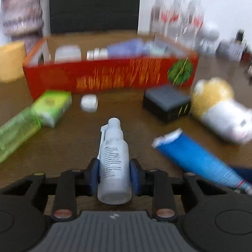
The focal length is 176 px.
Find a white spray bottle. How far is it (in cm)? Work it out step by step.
Location: (113, 160)
Edges: (99, 161), (129, 161)
Size in the image = 129 - 99 = 30 px
Physical size ~ 2.4 cm
Distance from the camera = focal length * physical size / size in the image = 176 * 2.4 / 30 = 14.1 cm
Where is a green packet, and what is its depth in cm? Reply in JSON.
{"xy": [52, 106], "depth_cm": 24.7}
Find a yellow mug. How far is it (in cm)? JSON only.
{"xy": [4, 62], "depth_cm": 33.3}
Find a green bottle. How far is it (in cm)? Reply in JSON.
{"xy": [9, 135], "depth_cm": 19.1}
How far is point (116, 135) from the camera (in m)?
0.157
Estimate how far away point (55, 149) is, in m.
0.209
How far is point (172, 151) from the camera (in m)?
0.196
